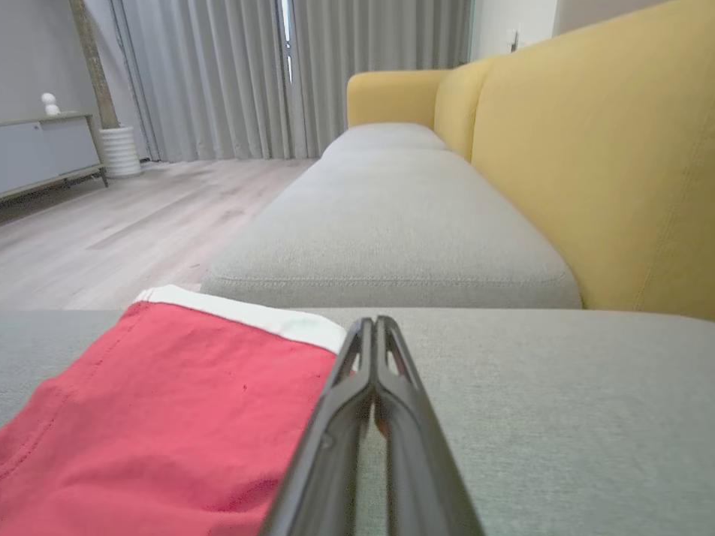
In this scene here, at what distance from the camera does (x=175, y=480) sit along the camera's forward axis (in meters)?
0.140

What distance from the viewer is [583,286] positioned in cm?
53.0

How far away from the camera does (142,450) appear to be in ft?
0.498

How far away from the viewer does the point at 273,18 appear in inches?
123.91

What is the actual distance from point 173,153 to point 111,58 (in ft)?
2.772

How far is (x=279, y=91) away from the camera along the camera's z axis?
11.003ft

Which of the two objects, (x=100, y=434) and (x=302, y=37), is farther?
(x=302, y=37)

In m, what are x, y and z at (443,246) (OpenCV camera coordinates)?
(0.126, -0.031, 0.543)

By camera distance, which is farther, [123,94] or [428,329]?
[123,94]

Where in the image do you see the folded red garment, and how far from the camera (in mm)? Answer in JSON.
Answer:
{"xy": [173, 404], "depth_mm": 171}

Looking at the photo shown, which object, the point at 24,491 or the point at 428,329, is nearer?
the point at 24,491

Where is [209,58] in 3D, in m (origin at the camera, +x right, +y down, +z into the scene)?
(-1.252, -1.780, 3.299)

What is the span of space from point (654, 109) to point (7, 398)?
26.40 inches

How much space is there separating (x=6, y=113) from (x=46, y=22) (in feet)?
2.582

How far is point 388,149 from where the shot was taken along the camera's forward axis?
1324 millimetres

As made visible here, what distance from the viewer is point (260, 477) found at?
135mm

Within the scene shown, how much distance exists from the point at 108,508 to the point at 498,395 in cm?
21.4

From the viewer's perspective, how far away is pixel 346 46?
3.185 m
